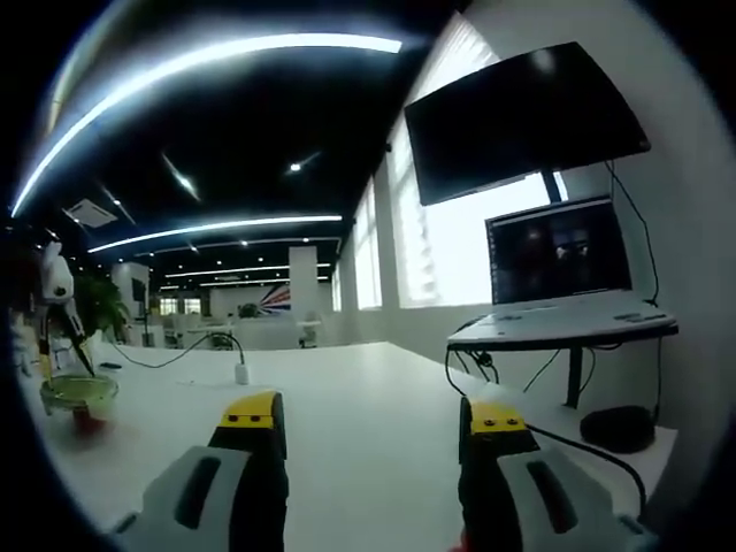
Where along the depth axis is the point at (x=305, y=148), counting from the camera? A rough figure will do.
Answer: 255 cm
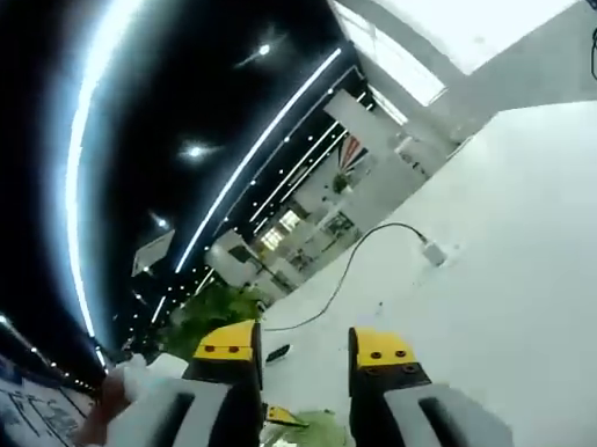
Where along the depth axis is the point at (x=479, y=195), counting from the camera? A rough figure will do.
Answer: 46 cm
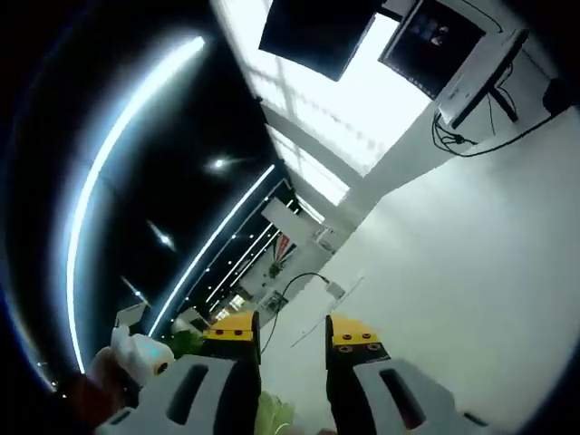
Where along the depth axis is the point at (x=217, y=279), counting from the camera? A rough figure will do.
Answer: 519 cm
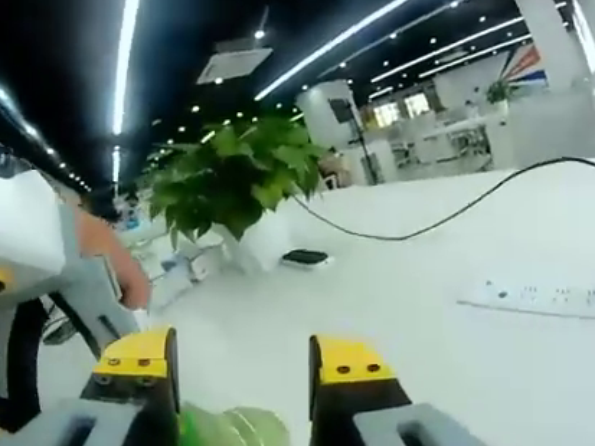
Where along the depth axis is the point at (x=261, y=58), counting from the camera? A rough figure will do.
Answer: 394 cm
